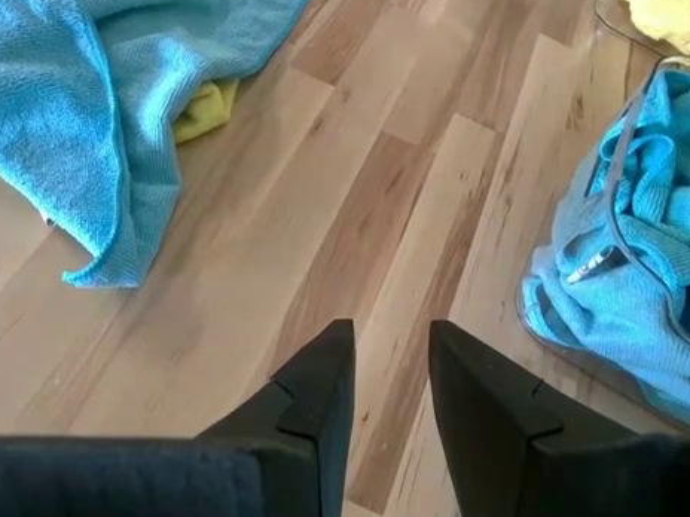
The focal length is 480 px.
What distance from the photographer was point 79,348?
0.790 feet

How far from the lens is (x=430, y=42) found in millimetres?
399

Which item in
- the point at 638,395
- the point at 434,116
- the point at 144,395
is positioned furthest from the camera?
the point at 434,116

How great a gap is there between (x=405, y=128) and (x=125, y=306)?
0.725 ft

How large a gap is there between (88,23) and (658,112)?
31.9cm

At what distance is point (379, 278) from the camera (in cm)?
29.2

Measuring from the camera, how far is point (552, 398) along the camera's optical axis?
2.68 inches

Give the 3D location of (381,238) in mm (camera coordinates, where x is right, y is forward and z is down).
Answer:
(23, 305, -13)

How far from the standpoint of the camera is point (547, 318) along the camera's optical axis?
0.920ft

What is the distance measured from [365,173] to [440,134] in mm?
73

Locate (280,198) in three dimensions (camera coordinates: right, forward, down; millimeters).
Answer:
(-40, 303, -38)

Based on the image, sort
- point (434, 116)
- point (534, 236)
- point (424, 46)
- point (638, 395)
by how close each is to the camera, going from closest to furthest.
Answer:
point (638, 395), point (534, 236), point (434, 116), point (424, 46)

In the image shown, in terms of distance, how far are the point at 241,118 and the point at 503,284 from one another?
8.06 inches

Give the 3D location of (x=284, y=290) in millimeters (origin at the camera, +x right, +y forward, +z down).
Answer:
(-34, 276, 18)

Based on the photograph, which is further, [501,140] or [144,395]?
[501,140]

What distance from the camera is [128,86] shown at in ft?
0.930

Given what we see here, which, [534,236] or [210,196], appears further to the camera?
[534,236]

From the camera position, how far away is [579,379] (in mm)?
288

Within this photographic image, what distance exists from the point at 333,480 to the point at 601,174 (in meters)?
0.251

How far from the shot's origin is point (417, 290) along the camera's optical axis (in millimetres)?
293

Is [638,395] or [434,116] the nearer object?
[638,395]

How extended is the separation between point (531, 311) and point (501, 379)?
0.754ft

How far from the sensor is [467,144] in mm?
356
